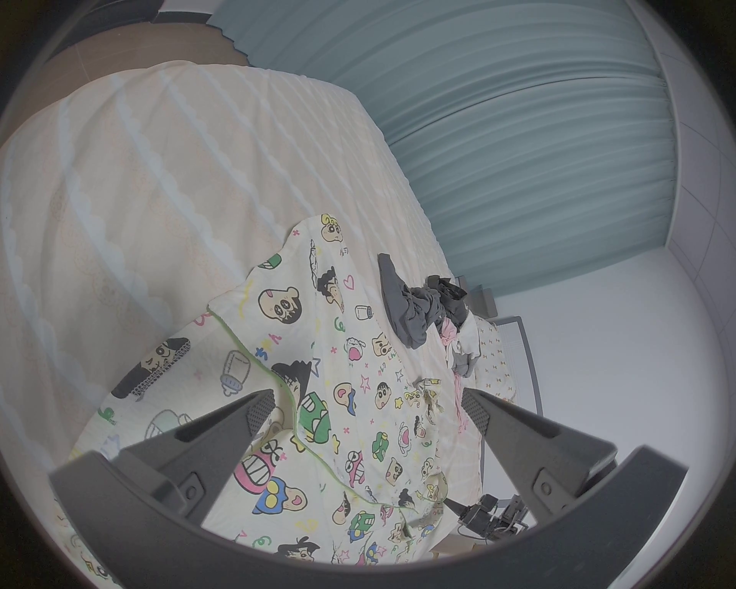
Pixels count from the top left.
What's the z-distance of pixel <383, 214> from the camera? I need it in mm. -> approximately 500 mm
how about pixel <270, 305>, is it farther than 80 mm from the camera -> yes
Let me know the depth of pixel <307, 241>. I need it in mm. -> approximately 232 mm
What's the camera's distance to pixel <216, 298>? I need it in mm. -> approximately 144 mm
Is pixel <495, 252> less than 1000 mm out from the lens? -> no
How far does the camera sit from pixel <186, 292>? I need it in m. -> approximately 0.124 m
